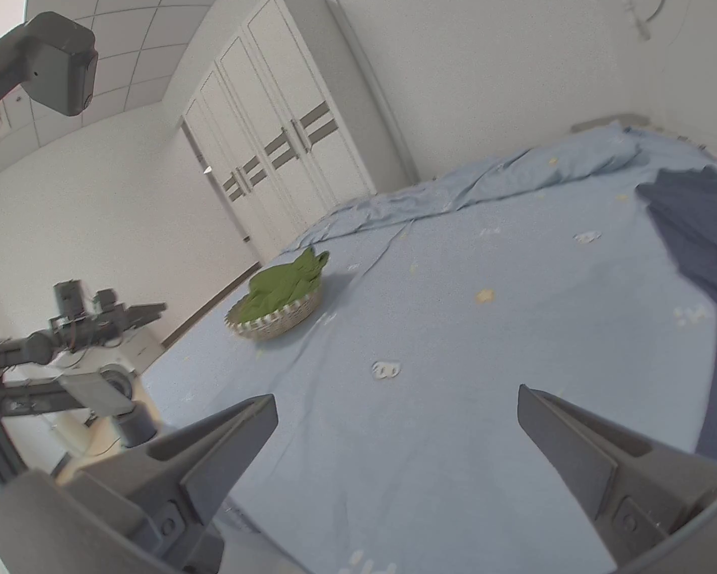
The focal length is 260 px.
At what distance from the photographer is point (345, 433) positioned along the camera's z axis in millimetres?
316

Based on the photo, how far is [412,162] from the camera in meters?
1.808

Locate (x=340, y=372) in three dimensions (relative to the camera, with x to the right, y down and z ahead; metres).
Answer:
(-0.031, 0.140, 0.423)

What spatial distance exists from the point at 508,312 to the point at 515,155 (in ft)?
2.392

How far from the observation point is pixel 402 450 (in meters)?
0.260

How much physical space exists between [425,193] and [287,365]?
74.9cm

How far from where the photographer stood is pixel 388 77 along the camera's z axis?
4.856ft

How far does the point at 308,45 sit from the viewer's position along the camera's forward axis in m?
1.165

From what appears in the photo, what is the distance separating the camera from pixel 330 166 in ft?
5.270

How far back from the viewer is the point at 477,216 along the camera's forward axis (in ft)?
2.199

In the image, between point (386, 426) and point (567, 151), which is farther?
point (567, 151)

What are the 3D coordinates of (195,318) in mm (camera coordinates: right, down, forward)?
(-2067, 411, 3062)

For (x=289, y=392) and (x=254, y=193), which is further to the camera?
(x=254, y=193)

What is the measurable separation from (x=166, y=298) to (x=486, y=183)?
3.450 meters

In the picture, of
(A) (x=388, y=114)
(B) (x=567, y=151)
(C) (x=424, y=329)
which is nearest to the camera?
(C) (x=424, y=329)

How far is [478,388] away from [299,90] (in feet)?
5.852

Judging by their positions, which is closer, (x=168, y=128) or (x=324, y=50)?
(x=324, y=50)

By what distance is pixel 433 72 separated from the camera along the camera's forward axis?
4.356 ft

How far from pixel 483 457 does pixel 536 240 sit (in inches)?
16.58

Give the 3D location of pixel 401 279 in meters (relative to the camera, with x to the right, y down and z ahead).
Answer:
(0.095, -0.015, 0.580)

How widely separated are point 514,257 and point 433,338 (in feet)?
0.762

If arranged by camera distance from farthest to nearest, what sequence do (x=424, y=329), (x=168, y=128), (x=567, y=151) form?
(x=168, y=128) > (x=567, y=151) > (x=424, y=329)

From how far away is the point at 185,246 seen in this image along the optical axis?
299.2 centimetres
